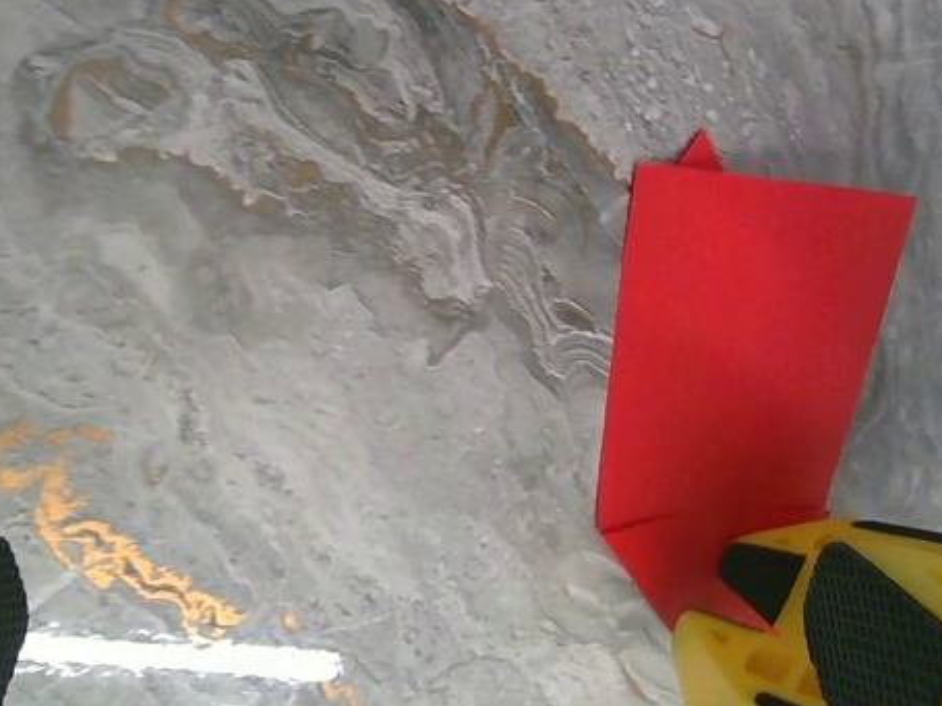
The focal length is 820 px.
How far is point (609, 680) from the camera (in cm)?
22.8
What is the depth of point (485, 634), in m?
0.201
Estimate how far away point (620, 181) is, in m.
0.204
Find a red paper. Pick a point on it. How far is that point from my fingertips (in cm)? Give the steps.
Where the fingertips would meet: at (413, 586), depth ~ 9.3 cm
Red paper: at (756, 280), depth ~ 23.6 cm
Ahead = object depth - fingertip depth = 23.6 - 9.3 = 14.3 cm
Right of the fingertips ~ 10.2 cm
Down from the fingertips ~ -3.5 cm
Total distance = sqrt(ahead**2 + right**2 + down**2) = sqrt(14.3**2 + 10.2**2 + (-3.5)**2) = 17.9 cm
